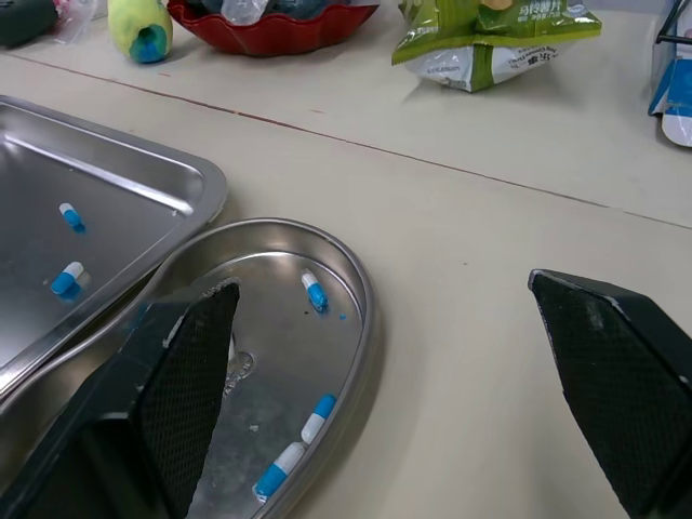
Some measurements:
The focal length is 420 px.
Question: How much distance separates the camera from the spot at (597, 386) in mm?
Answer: 76

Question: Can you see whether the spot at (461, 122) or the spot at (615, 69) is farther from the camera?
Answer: spot at (615, 69)

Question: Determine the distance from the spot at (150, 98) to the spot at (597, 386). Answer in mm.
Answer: 416

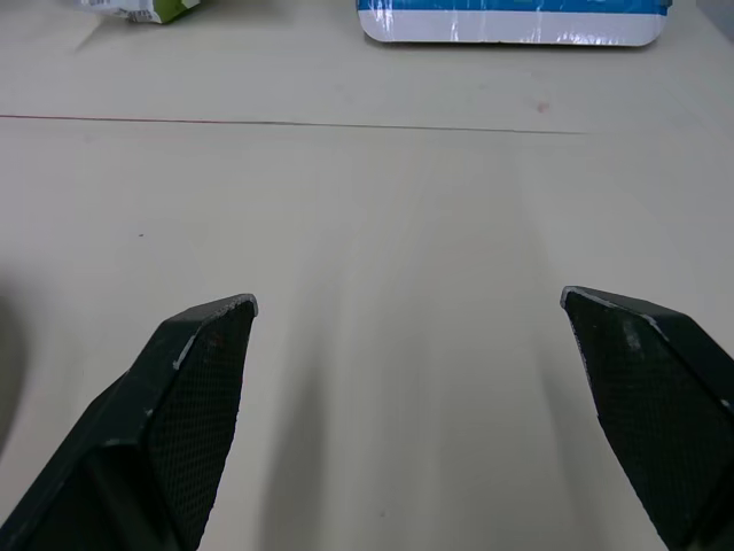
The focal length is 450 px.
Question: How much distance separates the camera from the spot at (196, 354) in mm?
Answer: 70

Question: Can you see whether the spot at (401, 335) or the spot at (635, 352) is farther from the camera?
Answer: spot at (401, 335)

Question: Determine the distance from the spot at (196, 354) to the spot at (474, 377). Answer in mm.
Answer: 97

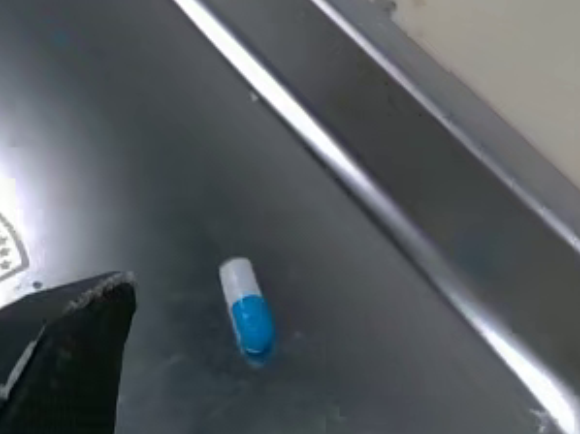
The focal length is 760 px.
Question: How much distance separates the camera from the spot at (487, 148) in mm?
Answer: 162

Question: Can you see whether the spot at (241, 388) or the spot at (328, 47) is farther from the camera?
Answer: spot at (328, 47)

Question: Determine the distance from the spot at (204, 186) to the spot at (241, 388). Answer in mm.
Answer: 53

